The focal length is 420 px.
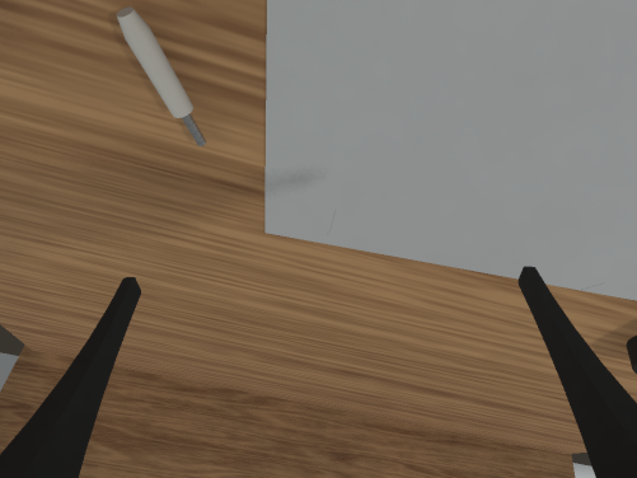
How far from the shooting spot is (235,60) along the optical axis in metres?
0.147

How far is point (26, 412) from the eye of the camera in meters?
0.551

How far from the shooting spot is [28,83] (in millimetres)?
170

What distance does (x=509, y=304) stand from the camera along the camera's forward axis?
27.2cm

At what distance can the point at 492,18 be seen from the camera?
0.121 meters

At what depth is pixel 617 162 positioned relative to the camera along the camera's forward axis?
159mm

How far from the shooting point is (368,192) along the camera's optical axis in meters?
0.195

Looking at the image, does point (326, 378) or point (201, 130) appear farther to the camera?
point (326, 378)

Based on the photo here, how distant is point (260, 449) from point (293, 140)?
1.772ft

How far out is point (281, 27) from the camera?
0.133 m

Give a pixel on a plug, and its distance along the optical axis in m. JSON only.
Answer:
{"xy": [158, 69], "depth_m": 0.145}

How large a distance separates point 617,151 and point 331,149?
108mm

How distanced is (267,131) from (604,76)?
0.118m

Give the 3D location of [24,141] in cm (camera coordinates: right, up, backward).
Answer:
(-14.0, 4.6, -20.2)

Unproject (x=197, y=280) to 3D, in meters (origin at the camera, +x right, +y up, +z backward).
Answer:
(-0.088, -0.030, -0.309)

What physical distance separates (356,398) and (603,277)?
0.398m
